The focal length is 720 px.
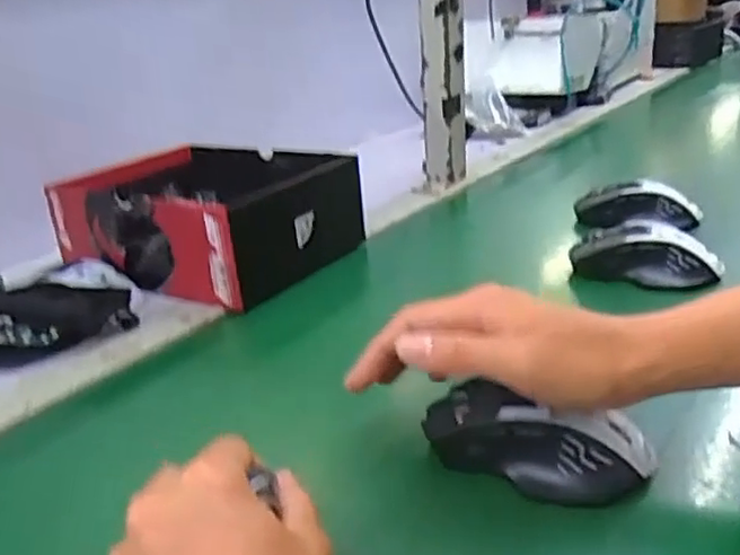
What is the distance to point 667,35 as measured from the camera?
162.1cm

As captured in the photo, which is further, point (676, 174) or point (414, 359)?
point (676, 174)

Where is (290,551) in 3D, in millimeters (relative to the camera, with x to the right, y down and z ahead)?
(-29, 100, 262)

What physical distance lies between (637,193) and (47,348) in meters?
0.545

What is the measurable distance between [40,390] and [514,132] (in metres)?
0.820

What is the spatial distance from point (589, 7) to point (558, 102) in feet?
0.821

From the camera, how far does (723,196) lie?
5.462 feet

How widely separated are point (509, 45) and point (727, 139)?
0.585 metres

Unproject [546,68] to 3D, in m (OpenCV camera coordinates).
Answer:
(0.350, -0.414, 1.423)

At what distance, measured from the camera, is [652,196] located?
69.1 centimetres

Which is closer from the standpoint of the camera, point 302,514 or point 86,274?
point 302,514

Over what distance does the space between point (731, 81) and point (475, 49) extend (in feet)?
2.006

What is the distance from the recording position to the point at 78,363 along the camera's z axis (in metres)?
0.518

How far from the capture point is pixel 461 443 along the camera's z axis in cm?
36.6

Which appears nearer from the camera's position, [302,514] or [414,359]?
[302,514]

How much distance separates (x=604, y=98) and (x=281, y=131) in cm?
60.1

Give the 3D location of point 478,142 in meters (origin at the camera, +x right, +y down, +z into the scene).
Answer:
(0.165, -0.204, 1.085)

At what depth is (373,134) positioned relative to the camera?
121.6 centimetres

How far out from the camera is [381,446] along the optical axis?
1.345ft

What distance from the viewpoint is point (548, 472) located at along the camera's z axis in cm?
35.1

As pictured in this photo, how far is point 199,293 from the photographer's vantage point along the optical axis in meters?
0.605

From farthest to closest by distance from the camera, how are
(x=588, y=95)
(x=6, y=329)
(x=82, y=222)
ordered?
1. (x=588, y=95)
2. (x=82, y=222)
3. (x=6, y=329)

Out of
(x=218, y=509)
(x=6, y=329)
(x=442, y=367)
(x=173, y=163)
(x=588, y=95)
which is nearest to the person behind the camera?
(x=218, y=509)
